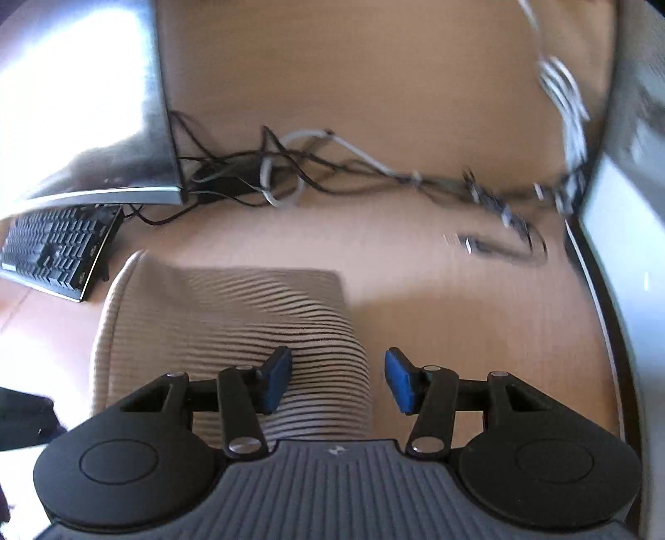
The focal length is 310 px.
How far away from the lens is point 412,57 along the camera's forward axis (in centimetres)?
26.6

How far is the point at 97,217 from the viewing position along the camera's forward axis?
334 mm

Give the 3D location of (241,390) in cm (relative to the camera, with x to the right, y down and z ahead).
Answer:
(-2.6, 3.0, 7.9)

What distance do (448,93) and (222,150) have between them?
31.1cm

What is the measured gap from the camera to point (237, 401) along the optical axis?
73mm

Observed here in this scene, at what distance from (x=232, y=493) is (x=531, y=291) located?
296 mm

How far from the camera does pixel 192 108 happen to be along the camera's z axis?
354 millimetres

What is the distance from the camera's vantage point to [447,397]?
0.075 metres

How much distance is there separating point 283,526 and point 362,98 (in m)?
0.374

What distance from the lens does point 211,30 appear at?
270mm

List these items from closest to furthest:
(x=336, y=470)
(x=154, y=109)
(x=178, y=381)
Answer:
(x=336, y=470) → (x=178, y=381) → (x=154, y=109)

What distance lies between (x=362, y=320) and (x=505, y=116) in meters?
0.282

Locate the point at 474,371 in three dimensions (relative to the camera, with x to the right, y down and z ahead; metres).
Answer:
(0.104, 0.068, 0.212)

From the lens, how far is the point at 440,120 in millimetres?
310

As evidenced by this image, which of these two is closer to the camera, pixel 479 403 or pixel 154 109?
pixel 479 403

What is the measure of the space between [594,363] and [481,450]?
24.3cm

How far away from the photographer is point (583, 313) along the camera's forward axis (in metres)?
0.230

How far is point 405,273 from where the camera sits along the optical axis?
11.15 inches

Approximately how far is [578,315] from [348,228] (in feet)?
0.839

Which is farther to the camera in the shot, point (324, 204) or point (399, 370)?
point (324, 204)

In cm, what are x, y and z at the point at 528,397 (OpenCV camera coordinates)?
(5.3, 3.2, 7.0)

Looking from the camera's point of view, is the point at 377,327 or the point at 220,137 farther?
the point at 220,137

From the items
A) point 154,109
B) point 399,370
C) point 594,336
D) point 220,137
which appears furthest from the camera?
point 220,137
